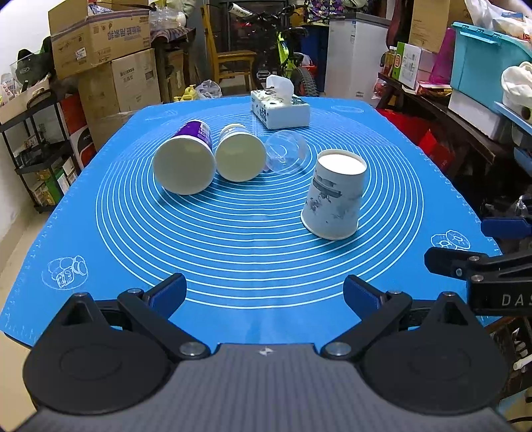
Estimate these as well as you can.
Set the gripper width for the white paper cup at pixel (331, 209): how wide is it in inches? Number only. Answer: 2.1
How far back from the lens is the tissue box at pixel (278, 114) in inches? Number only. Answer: 17.3
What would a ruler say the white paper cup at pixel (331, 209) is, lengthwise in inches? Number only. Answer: 3.7
